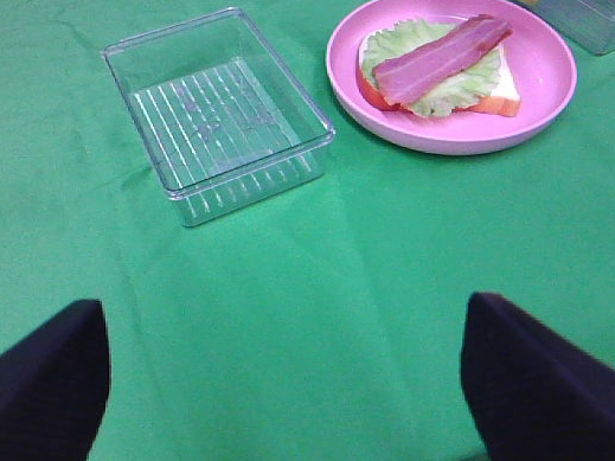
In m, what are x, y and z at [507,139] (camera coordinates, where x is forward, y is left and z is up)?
(0.459, -0.155, 0.071)

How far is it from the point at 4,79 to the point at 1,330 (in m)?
0.272

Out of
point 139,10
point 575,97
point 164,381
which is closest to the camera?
point 164,381

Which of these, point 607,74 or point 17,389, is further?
point 607,74

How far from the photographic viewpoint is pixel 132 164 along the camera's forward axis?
479mm

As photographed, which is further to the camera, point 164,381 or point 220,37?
point 220,37

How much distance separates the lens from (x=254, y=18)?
59.6cm

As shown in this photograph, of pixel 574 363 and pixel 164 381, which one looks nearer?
pixel 574 363

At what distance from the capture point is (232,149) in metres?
0.486

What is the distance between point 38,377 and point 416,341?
12.66 inches

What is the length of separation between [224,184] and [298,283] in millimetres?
89

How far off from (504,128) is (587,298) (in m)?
0.156

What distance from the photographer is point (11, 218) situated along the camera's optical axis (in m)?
0.447

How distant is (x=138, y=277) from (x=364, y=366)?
16.9 centimetres

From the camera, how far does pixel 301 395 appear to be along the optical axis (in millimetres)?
368

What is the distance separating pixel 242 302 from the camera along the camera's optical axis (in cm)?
40.4

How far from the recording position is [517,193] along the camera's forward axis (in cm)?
45.7

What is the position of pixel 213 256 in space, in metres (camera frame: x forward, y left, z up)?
(0.425, 0.068, -0.019)

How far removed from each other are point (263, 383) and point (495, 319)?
28.3cm

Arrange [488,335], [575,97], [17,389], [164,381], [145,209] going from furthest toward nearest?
1. [575,97]
2. [145,209]
3. [164,381]
4. [488,335]
5. [17,389]

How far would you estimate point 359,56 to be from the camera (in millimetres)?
526

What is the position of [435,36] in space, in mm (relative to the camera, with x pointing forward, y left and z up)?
(529, -117, 178)

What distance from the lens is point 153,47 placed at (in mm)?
512
